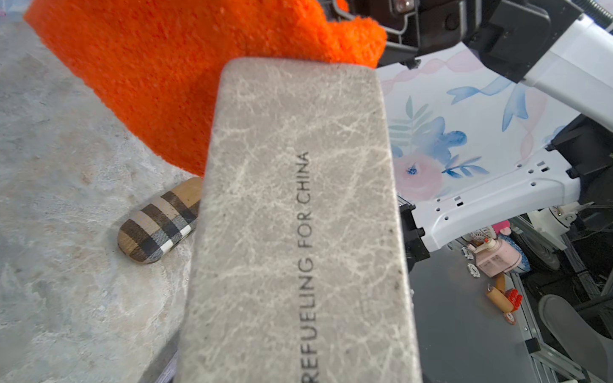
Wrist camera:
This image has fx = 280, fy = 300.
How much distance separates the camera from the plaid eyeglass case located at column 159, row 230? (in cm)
36

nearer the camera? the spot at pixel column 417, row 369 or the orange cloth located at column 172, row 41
spot at pixel column 417, row 369

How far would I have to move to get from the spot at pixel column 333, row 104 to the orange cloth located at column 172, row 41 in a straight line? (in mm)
82

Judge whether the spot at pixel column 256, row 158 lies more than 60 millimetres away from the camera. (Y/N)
Y

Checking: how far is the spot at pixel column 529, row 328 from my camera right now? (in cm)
73

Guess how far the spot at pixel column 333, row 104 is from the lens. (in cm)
12

